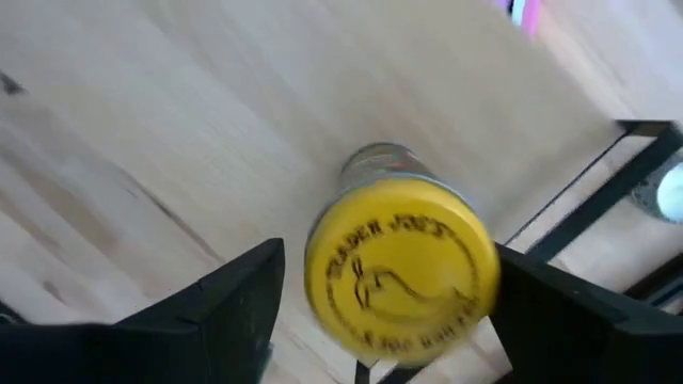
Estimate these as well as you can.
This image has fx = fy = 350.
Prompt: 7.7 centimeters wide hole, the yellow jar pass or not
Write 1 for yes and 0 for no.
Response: 1

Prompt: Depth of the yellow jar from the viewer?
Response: 8.3 centimeters

